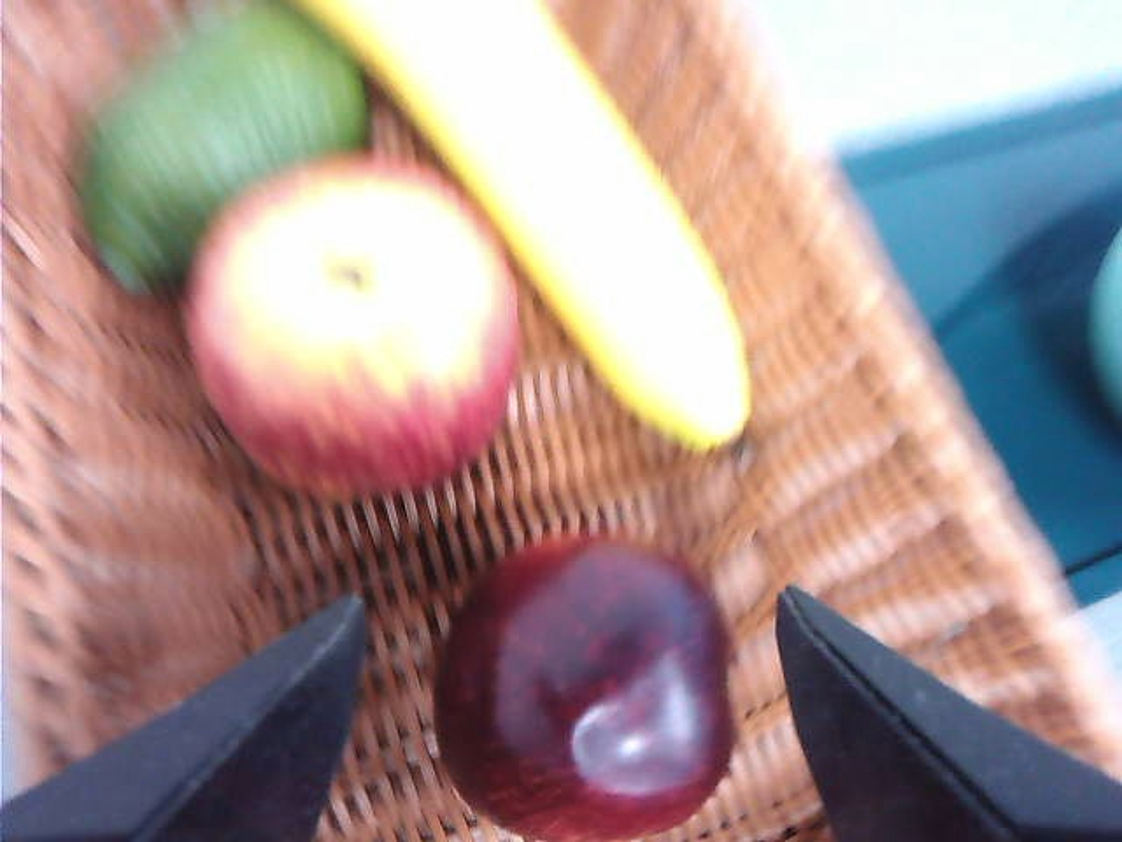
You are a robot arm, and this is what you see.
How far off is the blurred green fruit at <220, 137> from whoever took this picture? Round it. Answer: 18 cm
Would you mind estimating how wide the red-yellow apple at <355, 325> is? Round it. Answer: 7 cm
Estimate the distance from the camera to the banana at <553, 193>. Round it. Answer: 19 cm
